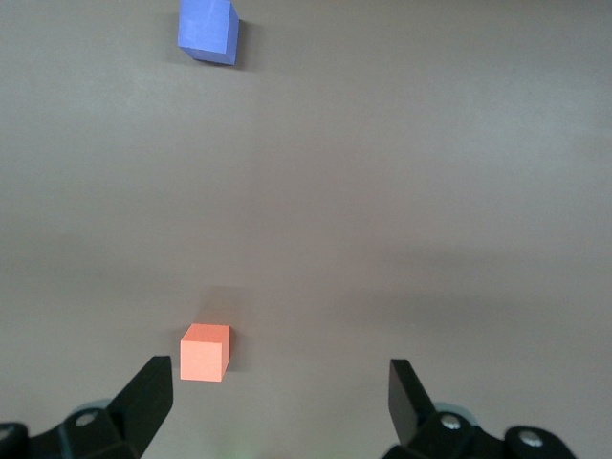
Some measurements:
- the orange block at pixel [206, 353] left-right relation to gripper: left
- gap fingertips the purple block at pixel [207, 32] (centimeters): 43
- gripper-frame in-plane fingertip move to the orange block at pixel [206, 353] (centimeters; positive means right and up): [-14, -16]
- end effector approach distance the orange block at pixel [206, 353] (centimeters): 36
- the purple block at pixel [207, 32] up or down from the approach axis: up
